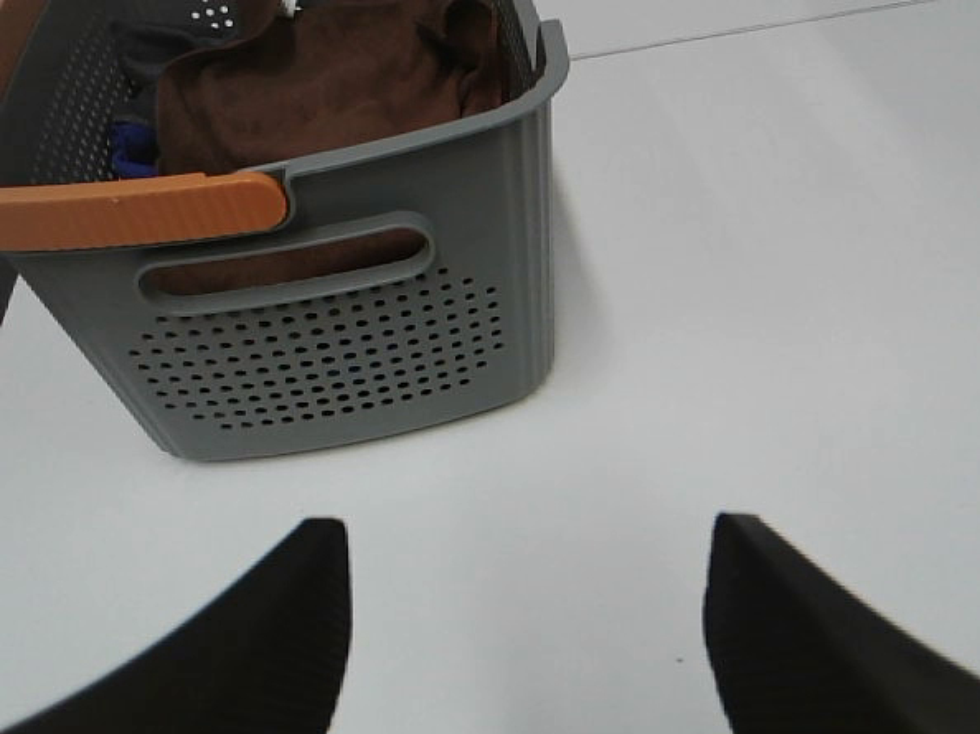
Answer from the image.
Query: Does the basket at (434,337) appear on the left or right relative to the tool tip?
Result: left
Query: The basket is how far from the camera (centimeters)? Digits only.
Result: 39.9
